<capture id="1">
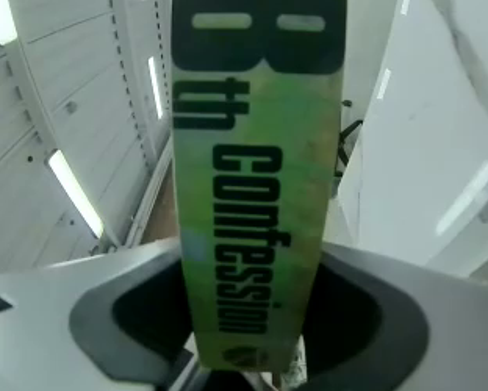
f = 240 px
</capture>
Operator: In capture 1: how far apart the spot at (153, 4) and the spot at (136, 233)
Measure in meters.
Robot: roughly 4.46 m
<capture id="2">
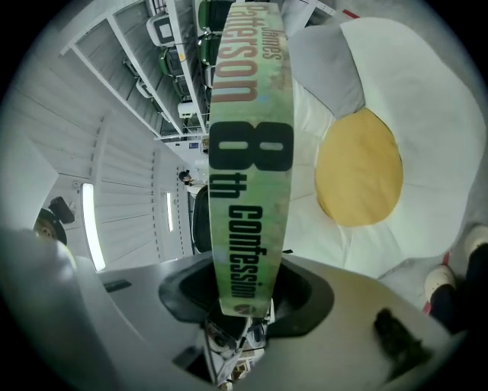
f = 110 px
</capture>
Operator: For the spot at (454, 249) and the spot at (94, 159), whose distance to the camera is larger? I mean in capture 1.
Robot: The spot at (94, 159) is farther.
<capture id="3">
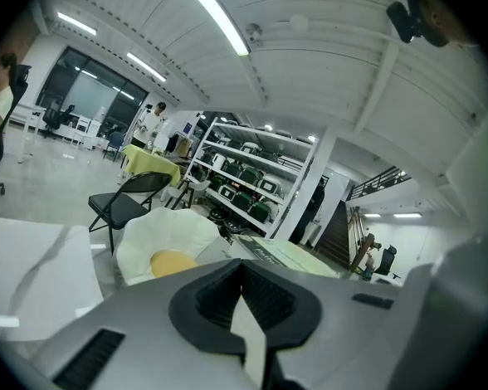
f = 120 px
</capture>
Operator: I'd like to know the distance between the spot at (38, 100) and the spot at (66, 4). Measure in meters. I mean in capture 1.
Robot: About 1.23 m, straight-line.
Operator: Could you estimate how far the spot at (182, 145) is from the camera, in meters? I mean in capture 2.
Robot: Roughly 4.82 m.
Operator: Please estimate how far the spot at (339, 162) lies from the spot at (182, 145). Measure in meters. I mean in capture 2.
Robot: About 6.08 m, straight-line.
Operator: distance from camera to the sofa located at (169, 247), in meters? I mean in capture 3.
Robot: Around 0.89 m.
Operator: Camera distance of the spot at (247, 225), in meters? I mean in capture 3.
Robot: Estimated at 2.18 m.
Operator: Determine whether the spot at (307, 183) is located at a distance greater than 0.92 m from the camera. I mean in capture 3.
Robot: Yes.
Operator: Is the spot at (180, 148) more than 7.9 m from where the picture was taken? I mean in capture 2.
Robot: No.
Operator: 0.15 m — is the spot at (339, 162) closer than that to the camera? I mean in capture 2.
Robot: No.
